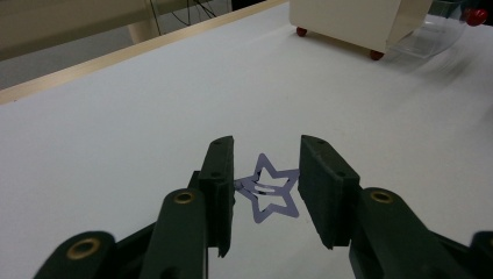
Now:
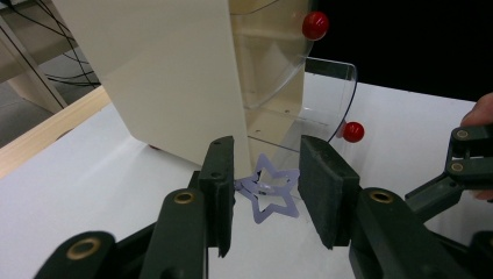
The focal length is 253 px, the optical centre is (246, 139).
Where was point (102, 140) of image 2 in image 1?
[256, 28]
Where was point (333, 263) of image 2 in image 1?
[437, 100]
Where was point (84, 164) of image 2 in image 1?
[245, 37]
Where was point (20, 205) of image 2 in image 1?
[206, 49]
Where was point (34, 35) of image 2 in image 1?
out of view
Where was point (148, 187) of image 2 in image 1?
[294, 52]
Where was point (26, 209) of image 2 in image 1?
[210, 51]
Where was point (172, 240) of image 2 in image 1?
on the gripper
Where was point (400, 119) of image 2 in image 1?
out of view
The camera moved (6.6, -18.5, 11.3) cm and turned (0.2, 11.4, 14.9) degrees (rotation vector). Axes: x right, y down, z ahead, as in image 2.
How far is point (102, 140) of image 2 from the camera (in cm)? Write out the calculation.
Match in image 1: (256, 28)
Lens distortion: small
With the camera's turn undone = (256, 28) rotated by (-0.2, -11.4, -14.9) degrees = (176, 34)
Shift in y = 34 - 140 = -106 px
Pixels from centre = 34 - 139 = -105 px
Depth = (focal length * move down - pixels from centre * move ahead) / shift = (253 * (-18.5) - (-105) * 11.3) / (-106) = (-4680.5 - (-1186.5)) / (-106) = -3494 / (-106) = 33.0 cm
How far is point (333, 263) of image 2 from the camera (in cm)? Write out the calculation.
Match in image 1: (437, 100)
Lens distortion: small
With the camera's turn undone = (437, 100) rotated by (-0.2, -11.4, -14.9) degrees = (354, 69)
Shift in y = 69 - 263 = -194 px
Pixels from centre = 69 - 139 = -70 px
Depth = (focal length * move down - pixels from centre * move ahead) / shift = (253 * (-18.5) - (-70) * 11.3) / (-194) = (-4680.5 - (-791)) / (-194) = -3889.5 / (-194) = 20.0 cm
